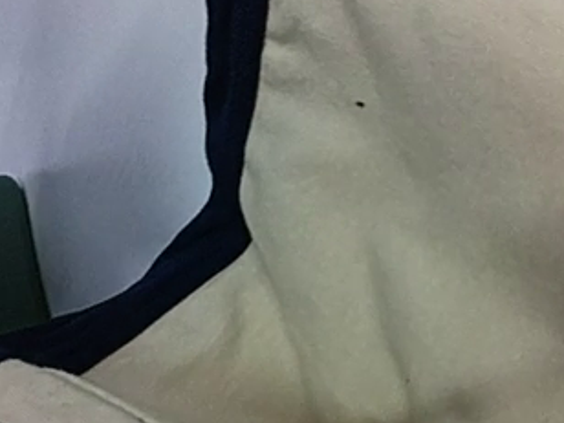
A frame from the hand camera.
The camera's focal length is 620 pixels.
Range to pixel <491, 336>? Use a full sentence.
Measured from the camera, pixel <491, 336> is 8.9cm away.
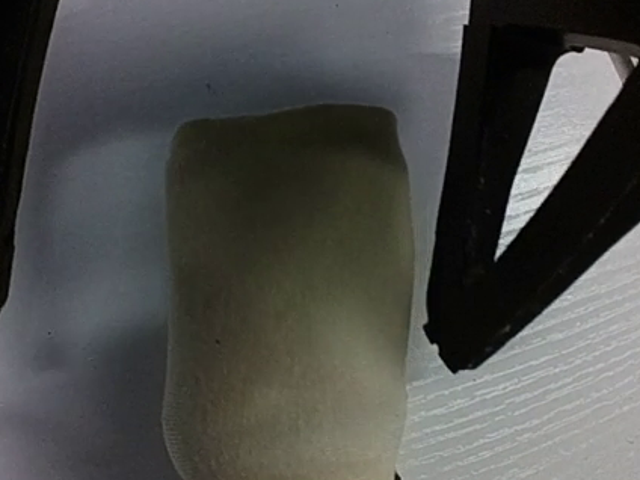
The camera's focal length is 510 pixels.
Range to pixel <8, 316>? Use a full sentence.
Measured from the camera, pixel <8, 316> is 10.6cm away.
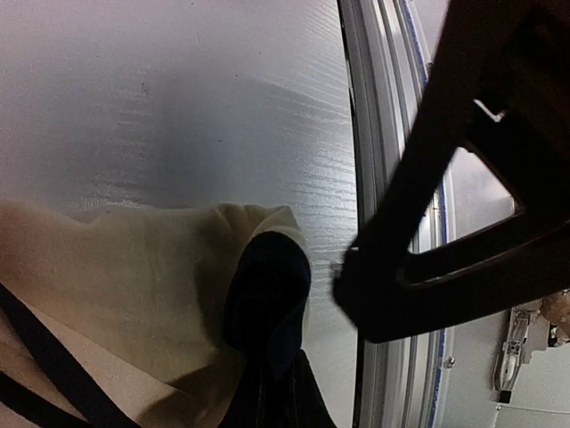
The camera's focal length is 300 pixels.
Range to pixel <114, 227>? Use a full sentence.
Measured from the camera, pixel <114, 227> is 8.1cm away.
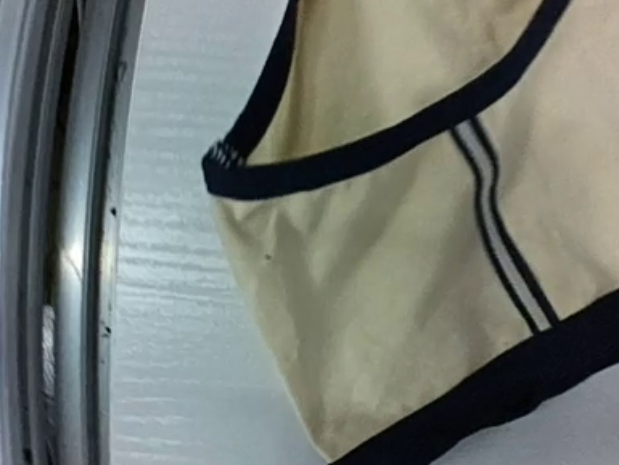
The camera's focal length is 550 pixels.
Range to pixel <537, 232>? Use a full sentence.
Measured from the camera, pixel <537, 232> is 14.3cm away.
